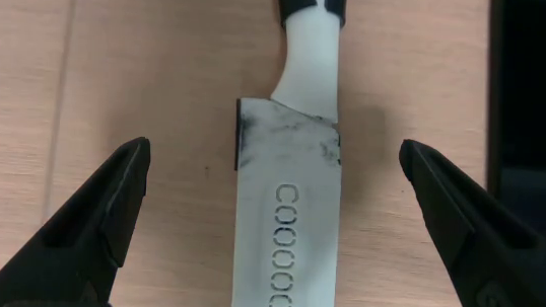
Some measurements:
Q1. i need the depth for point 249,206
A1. About 5.5 in

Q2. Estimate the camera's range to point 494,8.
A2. About 7.6 in

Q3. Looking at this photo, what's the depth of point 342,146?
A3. About 6.8 in

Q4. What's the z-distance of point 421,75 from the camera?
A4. About 7.3 in

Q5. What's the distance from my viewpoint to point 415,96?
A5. About 7.2 in

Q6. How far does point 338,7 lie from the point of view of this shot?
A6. About 6.4 in

